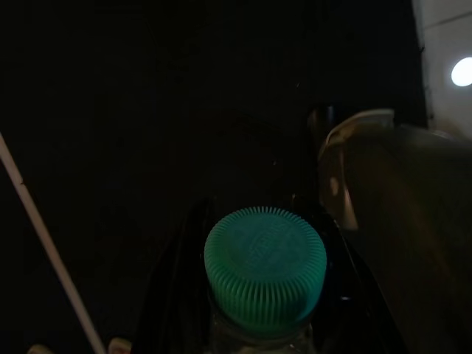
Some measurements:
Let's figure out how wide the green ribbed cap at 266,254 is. Roughly 2.7 cm
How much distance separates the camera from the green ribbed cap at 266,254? Roughly 6.8 cm
